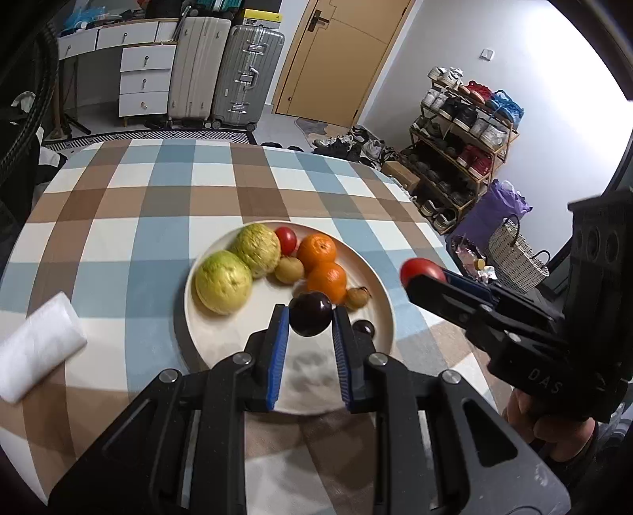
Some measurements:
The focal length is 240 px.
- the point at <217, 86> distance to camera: 151.6 cm
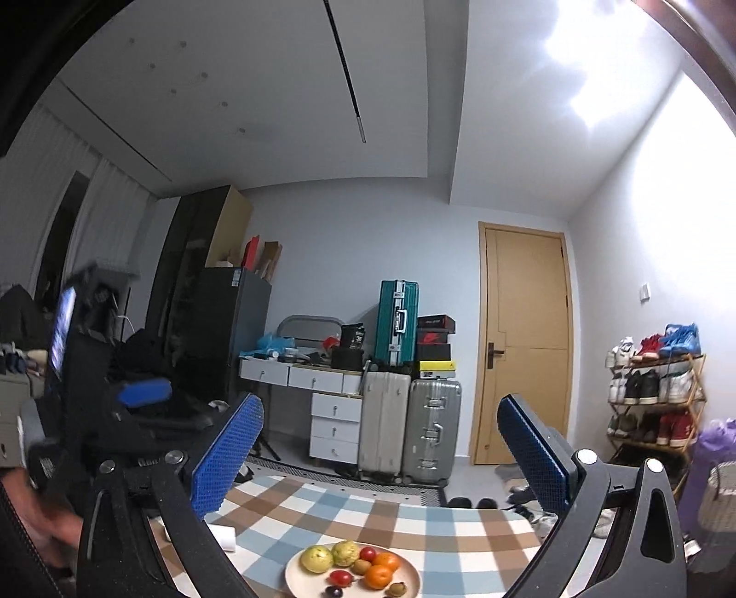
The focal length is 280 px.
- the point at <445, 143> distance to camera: 240.6 cm
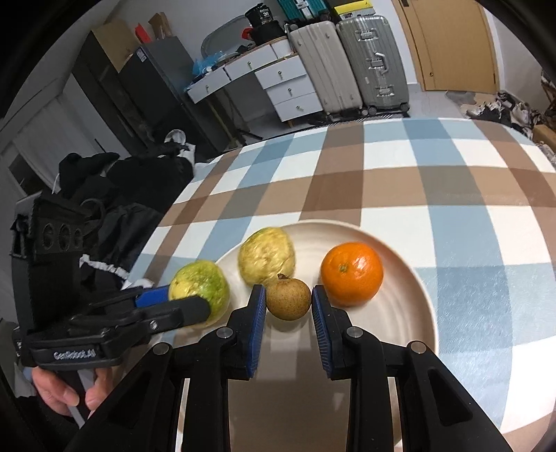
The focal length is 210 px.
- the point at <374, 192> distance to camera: 21.4 cm
